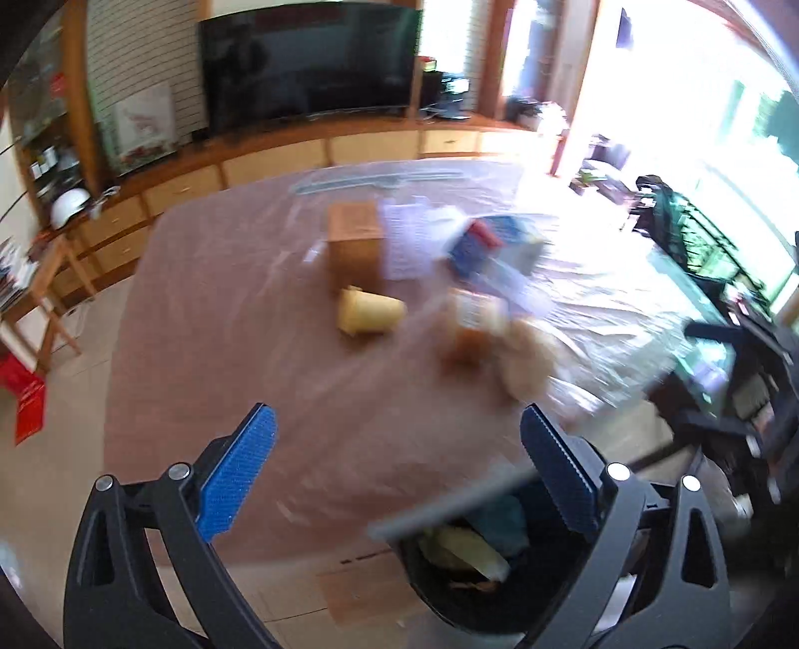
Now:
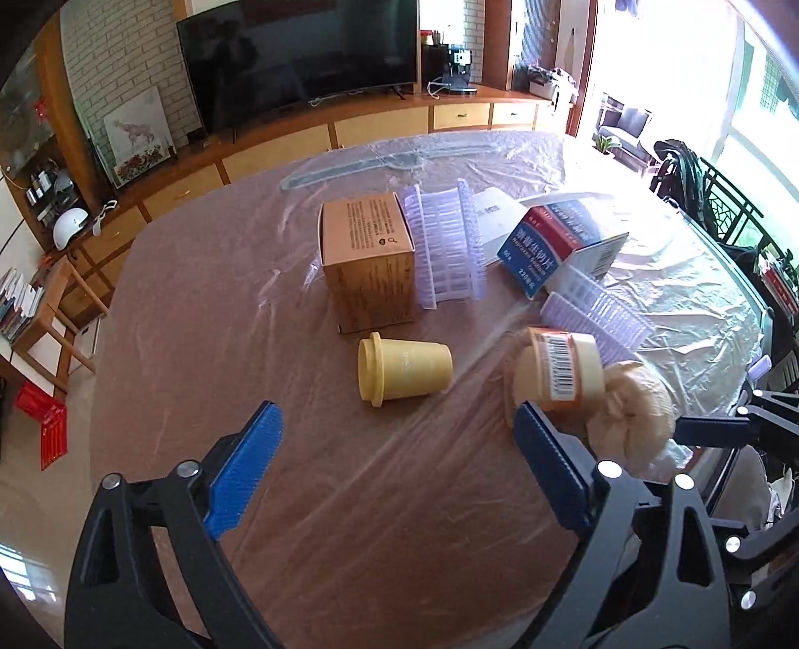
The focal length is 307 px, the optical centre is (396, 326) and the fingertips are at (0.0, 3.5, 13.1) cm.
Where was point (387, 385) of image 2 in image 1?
[360, 319]
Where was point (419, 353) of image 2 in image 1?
[383, 302]
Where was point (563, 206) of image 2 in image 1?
[498, 219]
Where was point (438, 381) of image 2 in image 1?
[394, 320]
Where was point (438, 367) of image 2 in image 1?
[394, 312]
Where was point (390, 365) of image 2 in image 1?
[363, 306]
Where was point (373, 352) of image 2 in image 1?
[352, 297]
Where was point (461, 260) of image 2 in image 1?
[419, 252]
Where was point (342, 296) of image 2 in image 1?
[334, 267]
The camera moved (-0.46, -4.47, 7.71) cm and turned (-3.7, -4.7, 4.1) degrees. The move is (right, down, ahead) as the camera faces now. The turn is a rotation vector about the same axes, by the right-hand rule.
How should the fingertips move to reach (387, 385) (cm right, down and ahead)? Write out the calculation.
Same point in image 1: (360, 319)
Lens distortion: small
Corrected for the turn = (360, 319) rotated by (3.7, 4.7, -4.1) degrees = (384, 301)
Shift in y = 301 - 385 = -84 px
Pixels from centre = 301 - 326 = -25 px
Depth = (focal length * move down - pixels from centre * move ahead) / shift = (307 * (-4.47) - (-25) * 7.71) / (-84) = (-1372.29 - (-192.75)) / (-84) = -1179.54 / (-84) = 14.0 cm
Right of the camera = (x - centre x) * depth / focal length = (387 - 396) * 14.0 / 307 = -0.4 cm
Down from the camera = (y - centre y) * depth / focal length = (385 - 326) * 14.0 / 307 = 2.7 cm
Offset = (right, down, depth) - fingertips = (-0.4, 2.7, 14.0) - (0.0, 3.5, 13.1) = (-0.4, -0.8, 0.9) cm
Between the fingers? maybe
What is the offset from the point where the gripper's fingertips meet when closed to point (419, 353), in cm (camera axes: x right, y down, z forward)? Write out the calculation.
Same point in image 1: (383, 302)
Lens distortion: small
Corrected for the turn = (383, 302) rotated by (3.7, 4.7, -4.1) degrees = (406, 282)
Shift in y = 282 - 353 = -71 px
Pixels from centre = 282 - 326 = -44 px
Depth = (focal length * move down - pixels from centre * move ahead) / shift = (307 * (-4.47) - (-44) * 7.71) / (-71) = (-1372.29 - (-339.24)) / (-71) = -1033.05 / (-71) = 14.5 cm
Right of the camera = (x - centre x) * depth / focal length = (419 - 396) * 14.5 / 307 = 1.1 cm
Down from the camera = (y - centre y) * depth / focal length = (353 - 326) * 14.5 / 307 = 1.3 cm
Offset = (right, down, depth) - fingertips = (1.1, 1.3, 14.5) - (0.0, 3.5, 13.1) = (1.1, -2.2, 1.4) cm
Between the fingers? no
